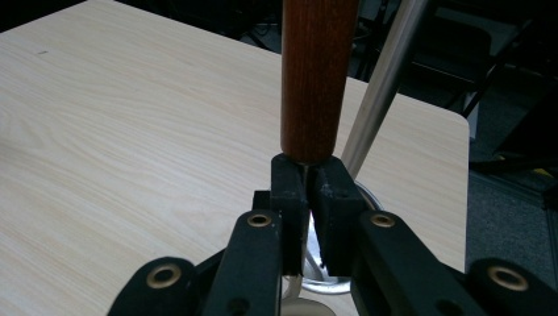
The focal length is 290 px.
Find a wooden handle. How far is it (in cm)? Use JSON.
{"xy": [319, 20], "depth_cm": 7.0}
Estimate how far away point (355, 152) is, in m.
0.216
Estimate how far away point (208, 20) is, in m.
1.702
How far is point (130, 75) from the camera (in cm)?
46.4
